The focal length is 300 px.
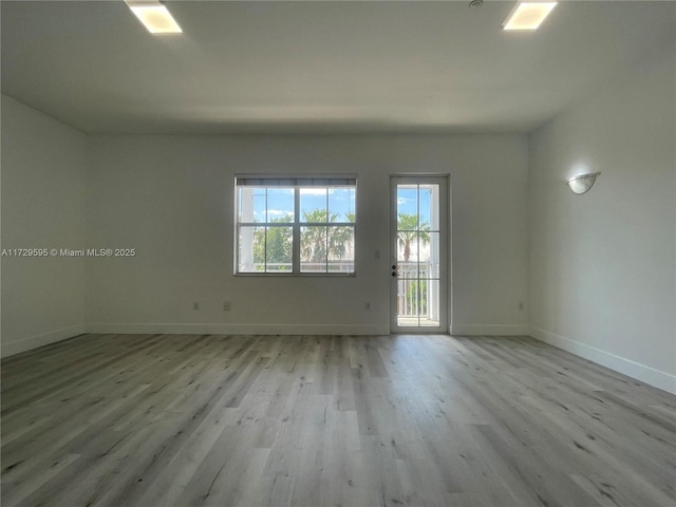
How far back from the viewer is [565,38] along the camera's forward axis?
2449 millimetres

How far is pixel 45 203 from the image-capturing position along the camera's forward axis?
3.88m

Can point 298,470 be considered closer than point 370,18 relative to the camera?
Yes

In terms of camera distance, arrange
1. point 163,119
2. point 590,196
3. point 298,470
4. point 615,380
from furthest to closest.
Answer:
point 163,119, point 590,196, point 615,380, point 298,470

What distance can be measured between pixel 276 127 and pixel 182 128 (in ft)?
4.48

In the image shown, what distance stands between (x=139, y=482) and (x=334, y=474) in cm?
97

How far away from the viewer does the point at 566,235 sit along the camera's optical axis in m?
3.74

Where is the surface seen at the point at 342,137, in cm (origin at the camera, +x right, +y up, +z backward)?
(7, 175, -449)

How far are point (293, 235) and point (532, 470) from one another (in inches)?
148

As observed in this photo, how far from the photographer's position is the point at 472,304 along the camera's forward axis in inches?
175

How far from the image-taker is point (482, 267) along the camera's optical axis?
4.45 m

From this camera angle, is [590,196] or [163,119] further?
[163,119]

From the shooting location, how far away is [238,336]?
14.2ft

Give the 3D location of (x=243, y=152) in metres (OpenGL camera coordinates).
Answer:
(-1.44, 1.54, -4.52)

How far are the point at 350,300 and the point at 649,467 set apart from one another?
10.7ft

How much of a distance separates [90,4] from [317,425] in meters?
3.39

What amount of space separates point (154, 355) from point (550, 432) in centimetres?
383

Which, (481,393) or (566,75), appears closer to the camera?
(481,393)

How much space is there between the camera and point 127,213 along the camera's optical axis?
450 centimetres

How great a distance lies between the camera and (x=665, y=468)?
1598 mm

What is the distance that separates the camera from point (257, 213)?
4.62 m

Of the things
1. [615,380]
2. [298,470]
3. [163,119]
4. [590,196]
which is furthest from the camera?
[163,119]

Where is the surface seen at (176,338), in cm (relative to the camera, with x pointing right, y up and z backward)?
(-227, -120, -419)
